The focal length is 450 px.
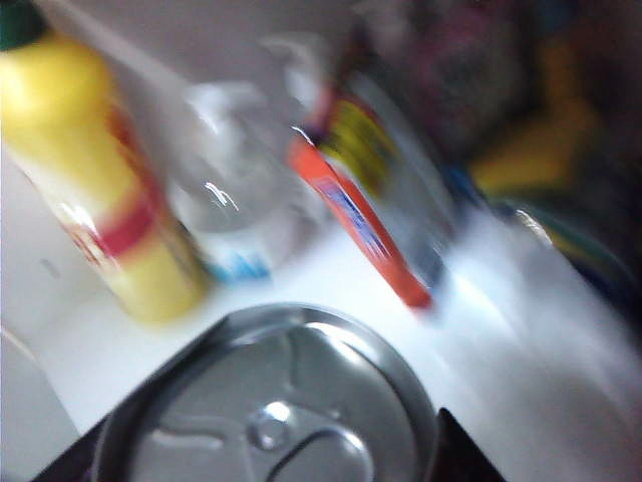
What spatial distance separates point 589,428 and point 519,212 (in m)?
0.16

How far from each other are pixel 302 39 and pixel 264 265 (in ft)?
0.55

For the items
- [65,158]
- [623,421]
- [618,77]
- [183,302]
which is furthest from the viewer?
[618,77]

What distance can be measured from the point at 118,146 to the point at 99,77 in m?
0.03

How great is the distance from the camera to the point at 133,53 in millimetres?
255

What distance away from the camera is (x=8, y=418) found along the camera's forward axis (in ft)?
1.01

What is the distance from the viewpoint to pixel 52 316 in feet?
1.05

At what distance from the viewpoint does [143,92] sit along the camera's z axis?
0.27 meters

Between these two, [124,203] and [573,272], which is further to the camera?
[573,272]

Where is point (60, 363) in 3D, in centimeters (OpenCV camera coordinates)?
(-18.9, 8.8, 32.6)

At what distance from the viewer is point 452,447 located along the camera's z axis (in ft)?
0.29

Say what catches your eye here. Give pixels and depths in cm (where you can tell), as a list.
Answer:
- clear bottle (235, 191)
- yellow bottle (95, 191): 22.9 cm

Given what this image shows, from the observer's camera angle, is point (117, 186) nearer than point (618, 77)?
Yes

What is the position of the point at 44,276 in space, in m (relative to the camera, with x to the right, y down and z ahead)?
(-0.183, 0.024, 0.298)

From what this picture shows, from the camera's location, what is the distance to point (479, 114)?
387mm

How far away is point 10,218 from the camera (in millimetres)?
261

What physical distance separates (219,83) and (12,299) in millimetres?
190

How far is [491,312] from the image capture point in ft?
1.08
